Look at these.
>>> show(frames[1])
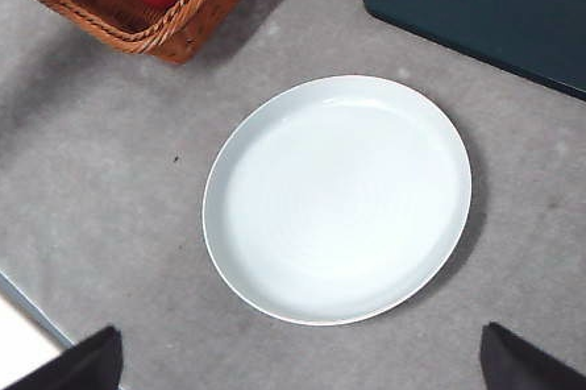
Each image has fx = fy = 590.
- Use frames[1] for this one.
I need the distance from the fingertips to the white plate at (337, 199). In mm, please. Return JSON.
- {"answer_mm": 292}
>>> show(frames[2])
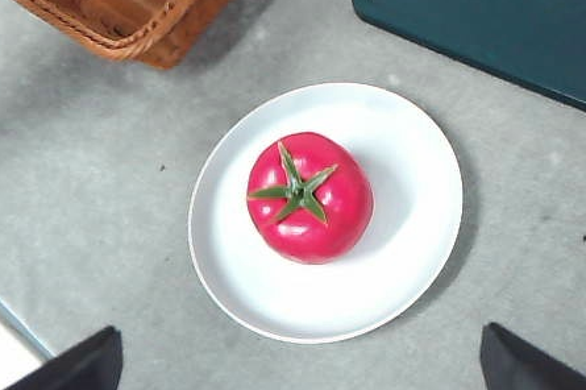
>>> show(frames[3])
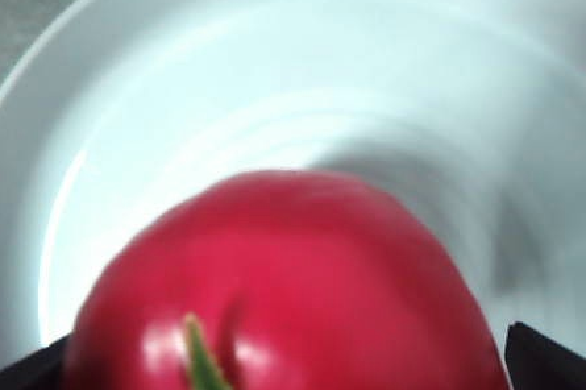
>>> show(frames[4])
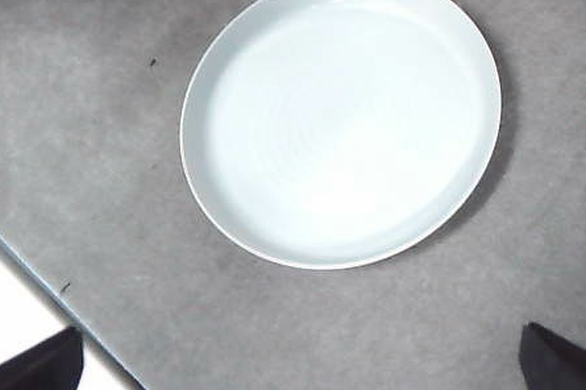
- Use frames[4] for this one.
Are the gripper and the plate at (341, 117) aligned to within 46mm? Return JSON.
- {"answer": true}
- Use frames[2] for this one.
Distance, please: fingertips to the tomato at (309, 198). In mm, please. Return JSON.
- {"answer_mm": 220}
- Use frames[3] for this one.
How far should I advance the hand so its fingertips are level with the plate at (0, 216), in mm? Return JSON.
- {"answer_mm": 36}
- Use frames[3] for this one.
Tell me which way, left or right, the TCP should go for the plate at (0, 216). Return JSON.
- {"answer": "left"}
